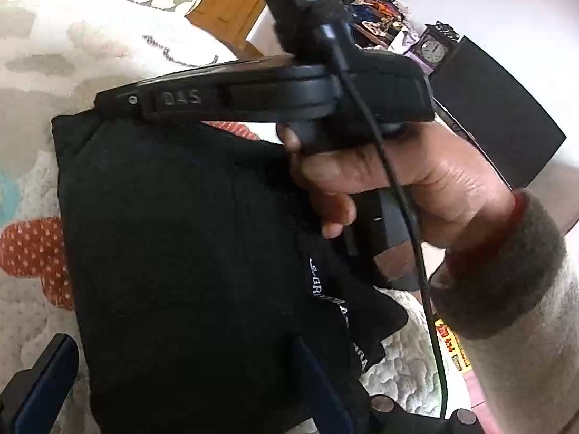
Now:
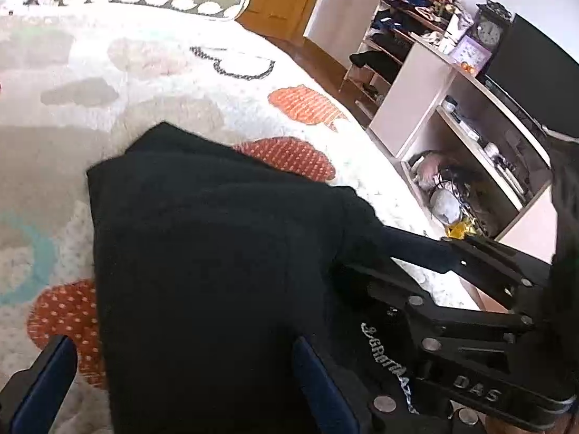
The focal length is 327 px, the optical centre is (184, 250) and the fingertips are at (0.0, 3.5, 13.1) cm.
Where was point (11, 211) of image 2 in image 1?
out of view
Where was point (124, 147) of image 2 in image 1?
[83, 111]
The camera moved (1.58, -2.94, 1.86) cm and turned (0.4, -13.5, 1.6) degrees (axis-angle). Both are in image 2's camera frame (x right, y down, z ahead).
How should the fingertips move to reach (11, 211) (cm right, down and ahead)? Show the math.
In image 1: out of view, so can't triangulate
Depth ≈ 16.6 cm
Right of the camera ≈ -9.8 cm
Down from the camera ≈ -2.2 cm
From the fingertips = (right, down, depth) - fingertips = (-9.8, -2.2, 16.6) - (0.0, 3.5, 13.1) = (-9.8, -5.7, 3.5) cm
Between the fingers? no
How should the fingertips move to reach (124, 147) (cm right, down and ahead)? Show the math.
In image 1: (83, 111)
Lens distortion: too large to triangulate
Depth ≈ 21.4 cm
Right of the camera ≈ -4.2 cm
Down from the camera ≈ -7.1 cm
From the fingertips = (right, down, depth) - fingertips = (-4.2, -7.1, 21.4) - (0.0, 3.5, 13.1) = (-4.2, -10.6, 8.3) cm
Between the fingers? no
